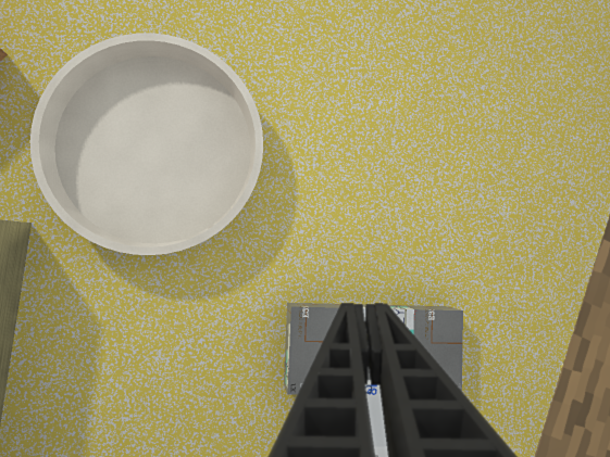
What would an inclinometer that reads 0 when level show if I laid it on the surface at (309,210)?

0 degrees

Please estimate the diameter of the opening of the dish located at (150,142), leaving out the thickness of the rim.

96 millimeters

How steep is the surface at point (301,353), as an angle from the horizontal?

0 degrees

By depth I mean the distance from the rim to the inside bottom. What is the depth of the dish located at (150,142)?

16 millimeters

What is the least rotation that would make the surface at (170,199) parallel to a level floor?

0 degrees

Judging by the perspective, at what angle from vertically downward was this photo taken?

9 degrees

